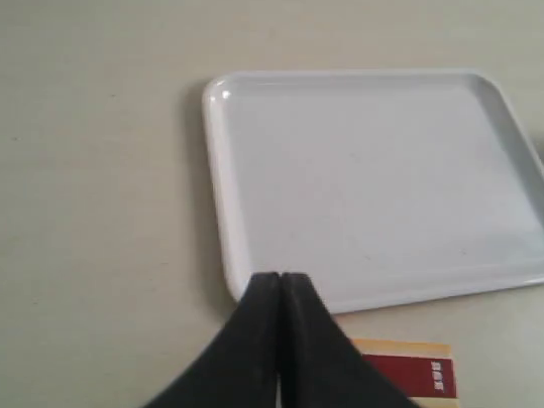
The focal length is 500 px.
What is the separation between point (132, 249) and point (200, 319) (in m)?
0.06

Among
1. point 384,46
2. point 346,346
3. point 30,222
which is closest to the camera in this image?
point 346,346

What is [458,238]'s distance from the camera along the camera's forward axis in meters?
0.35

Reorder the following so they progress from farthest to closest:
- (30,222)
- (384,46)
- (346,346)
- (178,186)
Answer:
(384,46) → (178,186) → (30,222) → (346,346)

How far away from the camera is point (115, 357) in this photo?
277mm

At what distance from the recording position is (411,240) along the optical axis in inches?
13.56

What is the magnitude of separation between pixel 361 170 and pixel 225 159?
0.10 m

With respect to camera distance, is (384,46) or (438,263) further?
(384,46)

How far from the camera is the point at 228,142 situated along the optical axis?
356 millimetres

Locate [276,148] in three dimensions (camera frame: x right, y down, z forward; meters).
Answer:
(0.003, -0.041, 0.362)

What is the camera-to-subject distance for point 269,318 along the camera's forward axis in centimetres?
9.4

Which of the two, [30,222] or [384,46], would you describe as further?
[384,46]

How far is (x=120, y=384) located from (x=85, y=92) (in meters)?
0.20

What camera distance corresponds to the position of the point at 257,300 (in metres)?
0.10

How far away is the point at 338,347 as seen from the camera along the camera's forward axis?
0.09 m

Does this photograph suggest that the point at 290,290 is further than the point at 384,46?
No

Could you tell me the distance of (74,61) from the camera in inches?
14.52

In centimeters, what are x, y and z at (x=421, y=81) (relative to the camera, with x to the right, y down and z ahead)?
(12.9, -10.6, 42.3)

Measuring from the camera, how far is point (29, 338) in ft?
0.90

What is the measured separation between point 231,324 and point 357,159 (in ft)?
0.96

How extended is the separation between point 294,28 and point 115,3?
5.93 inches

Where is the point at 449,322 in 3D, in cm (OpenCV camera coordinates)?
(11.3, 7.6, 32.1)

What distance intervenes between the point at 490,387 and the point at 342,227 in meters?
0.13
